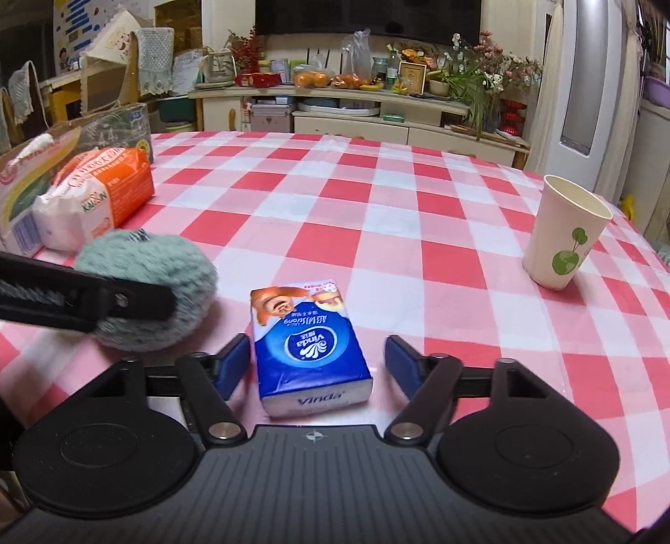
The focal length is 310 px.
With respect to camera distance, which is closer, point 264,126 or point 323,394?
point 323,394

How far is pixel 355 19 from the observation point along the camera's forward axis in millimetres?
1188

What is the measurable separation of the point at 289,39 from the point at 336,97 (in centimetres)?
53.3

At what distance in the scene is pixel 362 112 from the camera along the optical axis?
1.28 m

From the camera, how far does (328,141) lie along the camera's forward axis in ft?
1.63

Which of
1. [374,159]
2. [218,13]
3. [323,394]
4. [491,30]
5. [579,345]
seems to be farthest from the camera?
[218,13]

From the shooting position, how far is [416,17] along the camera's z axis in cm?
110.2

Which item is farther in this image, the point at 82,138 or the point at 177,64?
the point at 177,64

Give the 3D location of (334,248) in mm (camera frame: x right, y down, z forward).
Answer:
(14, -12, 252)

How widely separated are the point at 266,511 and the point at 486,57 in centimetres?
168.2

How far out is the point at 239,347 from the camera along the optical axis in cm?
12.0

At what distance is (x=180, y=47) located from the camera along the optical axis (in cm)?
154.0

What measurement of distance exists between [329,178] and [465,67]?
4.399 ft

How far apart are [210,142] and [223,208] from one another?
27.5cm

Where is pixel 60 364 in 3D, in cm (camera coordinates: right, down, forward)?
(-17.1, 6.7, 14.7)

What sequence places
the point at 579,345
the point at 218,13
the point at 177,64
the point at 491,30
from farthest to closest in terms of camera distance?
the point at 177,64 → the point at 218,13 → the point at 491,30 → the point at 579,345

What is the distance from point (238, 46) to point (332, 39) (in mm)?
518

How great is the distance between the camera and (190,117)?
1523 millimetres

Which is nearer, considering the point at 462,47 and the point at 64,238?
the point at 64,238

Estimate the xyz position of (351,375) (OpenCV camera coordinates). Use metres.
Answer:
(0.013, 0.043, 0.114)

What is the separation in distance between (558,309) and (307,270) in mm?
206

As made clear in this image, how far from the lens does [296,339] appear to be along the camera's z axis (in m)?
0.13

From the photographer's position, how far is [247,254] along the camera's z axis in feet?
0.80
